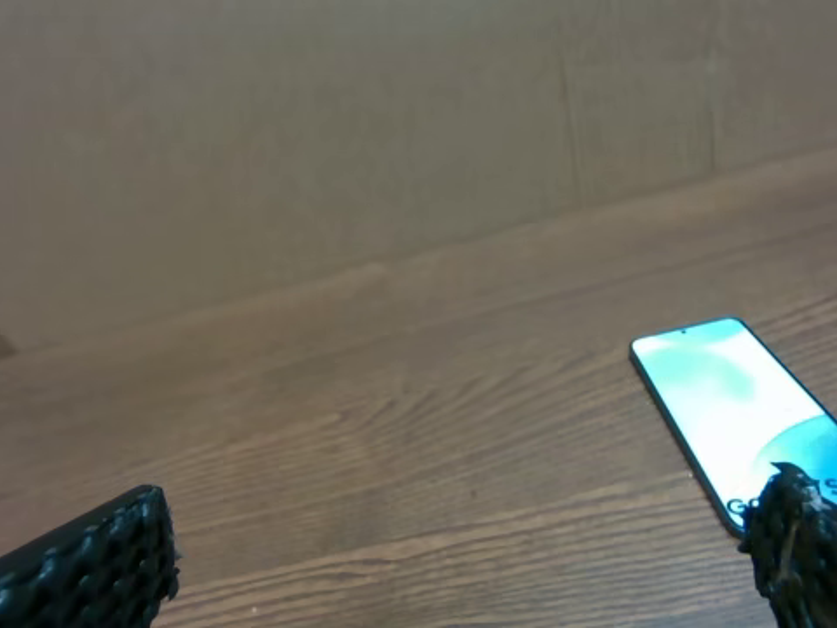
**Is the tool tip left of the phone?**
yes

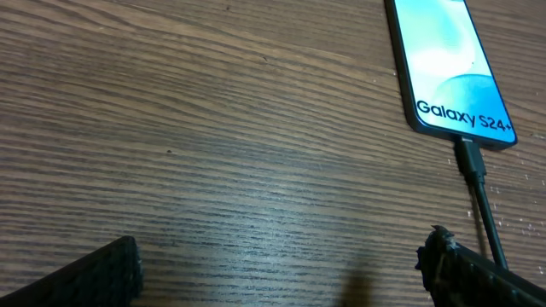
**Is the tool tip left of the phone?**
yes

